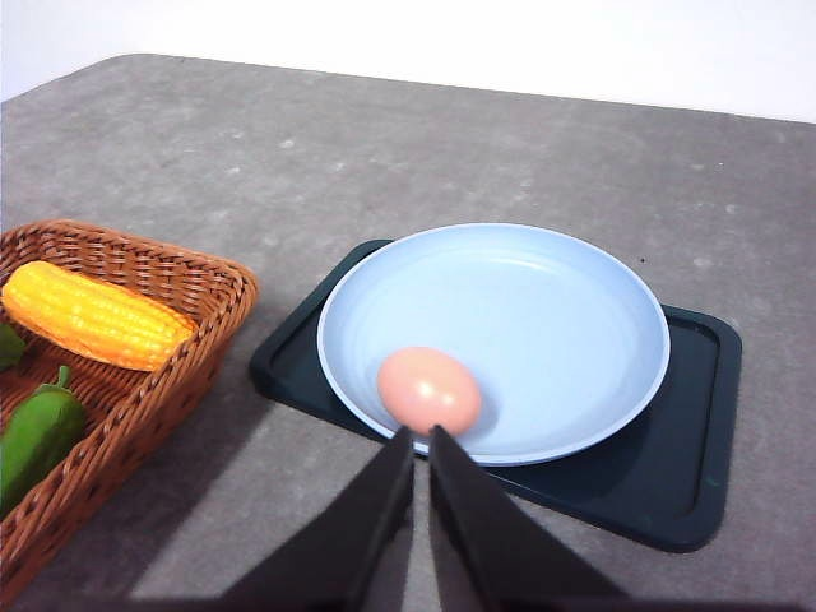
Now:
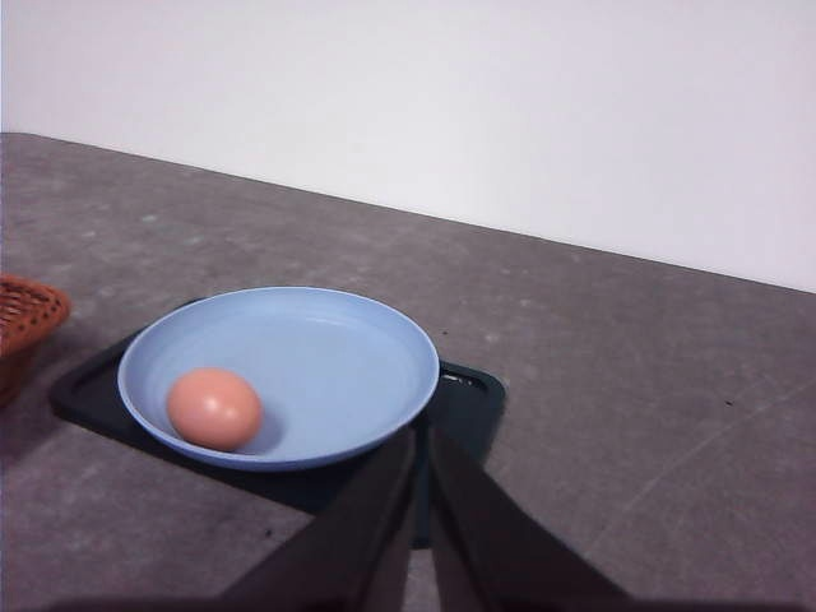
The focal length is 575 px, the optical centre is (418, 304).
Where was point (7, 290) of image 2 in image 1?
[188, 267]
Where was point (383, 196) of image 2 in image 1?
[528, 82]
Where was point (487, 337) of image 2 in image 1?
[696, 262]
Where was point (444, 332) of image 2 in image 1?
[641, 259]
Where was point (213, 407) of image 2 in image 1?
[429, 393]
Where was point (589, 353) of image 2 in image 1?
out of view
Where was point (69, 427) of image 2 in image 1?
[277, 408]
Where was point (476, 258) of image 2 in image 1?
[655, 152]
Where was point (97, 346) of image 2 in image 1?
[279, 307]
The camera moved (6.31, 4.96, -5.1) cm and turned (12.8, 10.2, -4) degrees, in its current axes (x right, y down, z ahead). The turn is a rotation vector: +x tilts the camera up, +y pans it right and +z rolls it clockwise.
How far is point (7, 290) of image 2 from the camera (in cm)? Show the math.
In image 1: (188, 267)
Lens distortion: small
With the camera's turn undone = (188, 267) rotated by (-12.8, -10.2, 4) degrees = (55, 378)
Shift in y = 378 - 290 = 88 px
Pixels from centre = 378 - 304 = 74 px
Depth = (focal length * move down - pixels from centre * move ahead) / shift = (575 * 4.96 - 74 * (-5.1)) / 88 = (2852 - (-377.4)) / 88 = 3229.4 / 88 = 36.7 cm
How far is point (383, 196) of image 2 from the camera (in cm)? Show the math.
In image 1: (528, 82)
Lens distortion: small
With the camera's turn undone = (528, 82) rotated by (-12.8, -10.2, 4) degrees = (431, 227)
Shift in x = 431 - 383 = 48 px
Pixels from centre = 431 - 418 = 13 px
Depth = (focal length * move right - pixels from centre * move ahead) / shift = (575 * 6.31 - 13 * (-5.1)) / 48 = (3628.25 - (-66.3)) / 48 = 3694.55 / 48 = 77.0 cm
